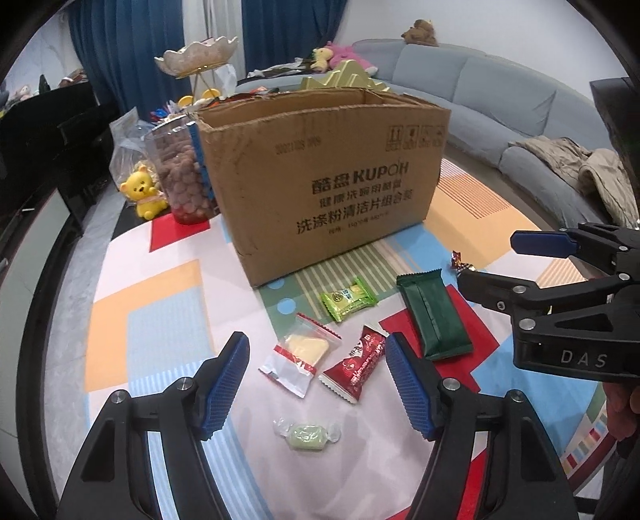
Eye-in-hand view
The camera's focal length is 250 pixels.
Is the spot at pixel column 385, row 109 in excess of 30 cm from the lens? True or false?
False
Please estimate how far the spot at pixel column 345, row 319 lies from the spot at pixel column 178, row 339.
15.9 cm
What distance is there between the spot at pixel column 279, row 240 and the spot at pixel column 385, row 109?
13.9 cm
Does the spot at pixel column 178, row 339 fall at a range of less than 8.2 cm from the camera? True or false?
False
